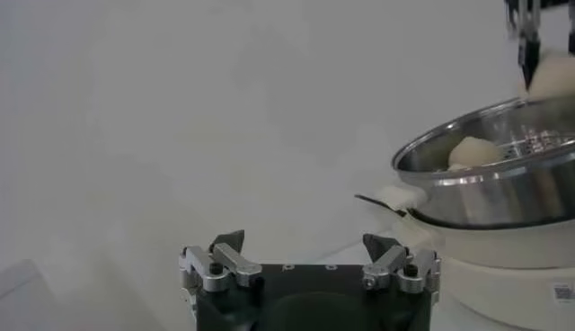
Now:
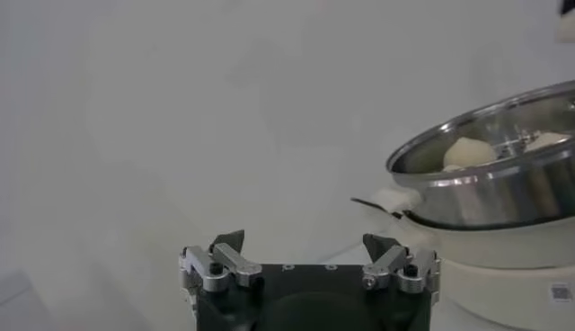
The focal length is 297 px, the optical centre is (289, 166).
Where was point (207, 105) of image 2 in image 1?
[214, 100]
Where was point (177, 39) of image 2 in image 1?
[184, 32]
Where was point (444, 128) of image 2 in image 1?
[450, 126]
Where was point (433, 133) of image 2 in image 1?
[440, 131]
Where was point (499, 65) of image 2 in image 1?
[508, 64]
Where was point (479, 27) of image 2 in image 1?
[488, 25]
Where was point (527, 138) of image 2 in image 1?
[534, 138]
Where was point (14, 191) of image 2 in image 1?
[23, 181]
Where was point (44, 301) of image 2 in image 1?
[51, 290]
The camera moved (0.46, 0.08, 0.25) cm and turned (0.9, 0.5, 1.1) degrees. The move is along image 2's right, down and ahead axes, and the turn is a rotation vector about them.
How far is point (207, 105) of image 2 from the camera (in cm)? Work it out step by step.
Match in image 1: (214, 100)
Lens distortion: small
With the camera's turn undone = (214, 100) rotated by (-0.9, -0.5, -1.1) degrees = (210, 106)
Parallax in x = 210 - 207 = 3 px, too small to triangulate
Depth by eye ≈ 62.4 cm
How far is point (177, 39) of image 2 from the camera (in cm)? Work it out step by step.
Match in image 1: (184, 32)
Lens distortion: small
With the camera's turn undone = (184, 32) rotated by (-0.9, -0.5, -1.1) degrees = (179, 39)
Parallax in x = 179 - 177 = 2 px, too small to triangulate
Depth by eye ≈ 60.0 cm
